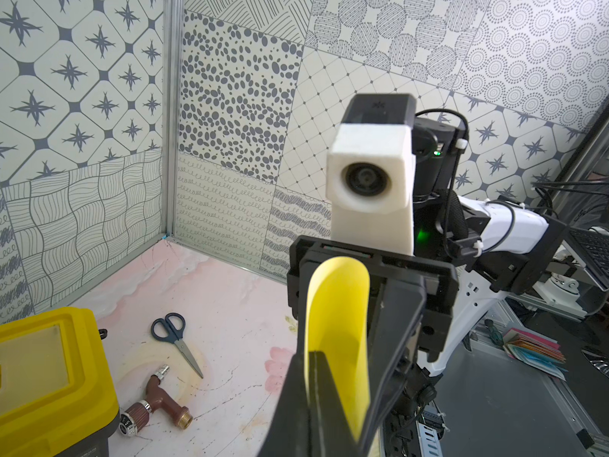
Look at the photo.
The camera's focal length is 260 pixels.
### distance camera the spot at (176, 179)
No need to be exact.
approximately 838 millimeters

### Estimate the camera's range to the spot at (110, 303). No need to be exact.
approximately 604 millimeters

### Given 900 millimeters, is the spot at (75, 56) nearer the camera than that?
yes

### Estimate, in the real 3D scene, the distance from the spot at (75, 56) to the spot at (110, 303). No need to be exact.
approximately 480 millimeters

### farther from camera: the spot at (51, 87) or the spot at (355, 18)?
the spot at (355, 18)

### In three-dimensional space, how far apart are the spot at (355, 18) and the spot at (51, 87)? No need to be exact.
approximately 606 millimeters

